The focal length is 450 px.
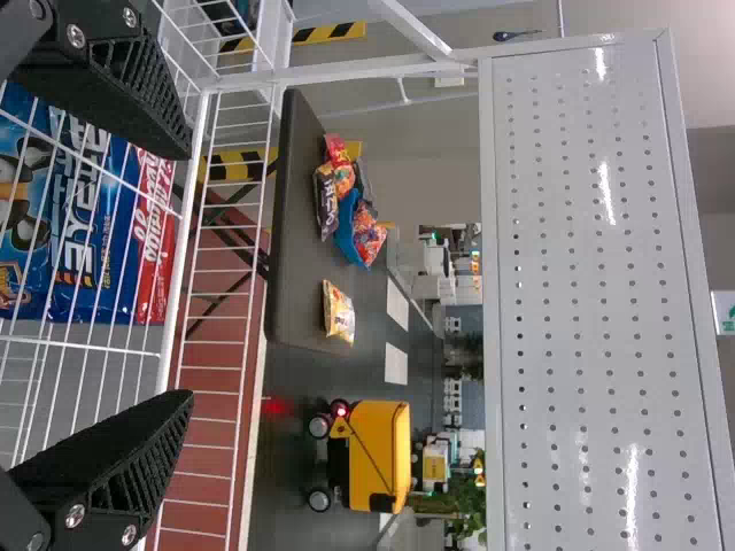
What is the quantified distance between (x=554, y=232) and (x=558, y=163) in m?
0.07

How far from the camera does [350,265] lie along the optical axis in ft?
6.04

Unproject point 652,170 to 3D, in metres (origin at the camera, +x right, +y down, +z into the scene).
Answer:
(0.253, -0.093, 0.405)

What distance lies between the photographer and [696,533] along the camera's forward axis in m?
0.33

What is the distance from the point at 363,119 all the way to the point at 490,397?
1.61 meters

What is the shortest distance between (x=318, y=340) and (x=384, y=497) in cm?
216.7

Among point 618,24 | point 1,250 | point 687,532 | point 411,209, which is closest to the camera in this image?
point 687,532

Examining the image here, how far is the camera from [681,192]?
0.39 meters

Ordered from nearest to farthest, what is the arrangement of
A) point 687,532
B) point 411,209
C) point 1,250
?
1. point 687,532
2. point 1,250
3. point 411,209

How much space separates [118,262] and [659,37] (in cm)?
59.0

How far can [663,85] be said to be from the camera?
424mm

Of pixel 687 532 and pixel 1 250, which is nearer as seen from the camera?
pixel 687 532

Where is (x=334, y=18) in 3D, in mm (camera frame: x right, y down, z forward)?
(-175, -1178, 2078)

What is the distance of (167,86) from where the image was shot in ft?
0.44

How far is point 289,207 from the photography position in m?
1.29

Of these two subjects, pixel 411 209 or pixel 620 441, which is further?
pixel 411 209

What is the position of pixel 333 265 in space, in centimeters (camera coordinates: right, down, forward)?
(-14.1, -2.6, 164.7)

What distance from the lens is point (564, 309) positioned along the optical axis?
0.40 m

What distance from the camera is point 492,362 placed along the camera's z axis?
1.340 feet

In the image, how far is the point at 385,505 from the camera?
312.5cm

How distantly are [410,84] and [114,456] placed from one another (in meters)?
1.88

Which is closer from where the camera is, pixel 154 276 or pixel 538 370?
pixel 538 370

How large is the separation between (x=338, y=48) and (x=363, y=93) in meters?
0.39
